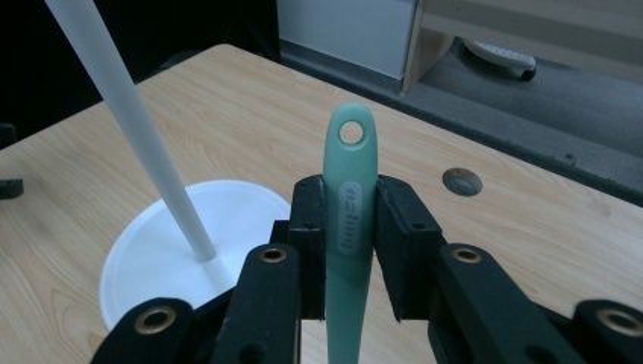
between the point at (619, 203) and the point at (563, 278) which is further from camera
point at (619, 203)
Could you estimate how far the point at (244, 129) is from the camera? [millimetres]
486
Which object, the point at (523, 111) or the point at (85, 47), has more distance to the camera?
point at (523, 111)
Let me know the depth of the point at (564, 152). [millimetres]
1348
